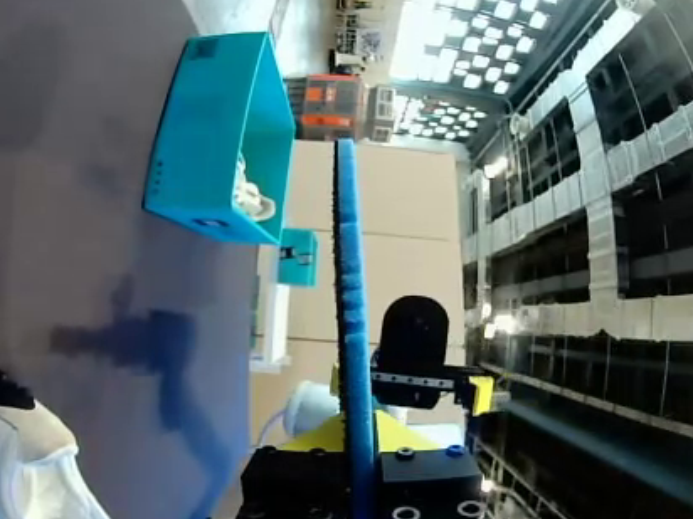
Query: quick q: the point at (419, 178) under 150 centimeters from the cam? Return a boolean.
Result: false
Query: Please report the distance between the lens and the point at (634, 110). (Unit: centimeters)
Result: 340.6 centimeters
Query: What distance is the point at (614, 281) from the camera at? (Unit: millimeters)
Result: 3639 millimeters
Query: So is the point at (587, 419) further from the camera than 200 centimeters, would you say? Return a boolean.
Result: true
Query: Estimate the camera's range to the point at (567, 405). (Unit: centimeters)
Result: 433.0 centimeters
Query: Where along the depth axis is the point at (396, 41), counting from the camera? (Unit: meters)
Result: 6.072 meters
